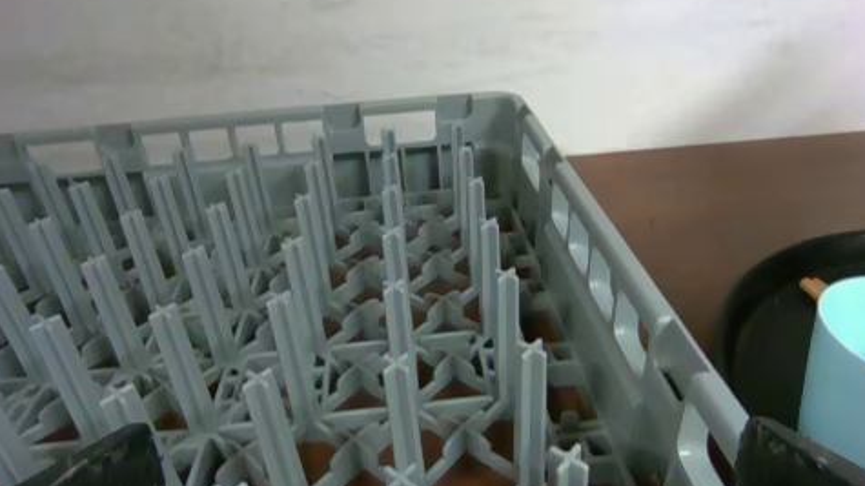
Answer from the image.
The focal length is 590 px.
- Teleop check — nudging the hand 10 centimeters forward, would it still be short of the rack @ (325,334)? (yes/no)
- Yes
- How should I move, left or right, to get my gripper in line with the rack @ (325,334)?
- Left
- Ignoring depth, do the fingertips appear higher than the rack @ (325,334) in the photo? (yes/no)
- No
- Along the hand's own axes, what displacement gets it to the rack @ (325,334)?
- Left by 8.2 centimeters, down by 14.7 centimeters and forward by 24.5 centimeters
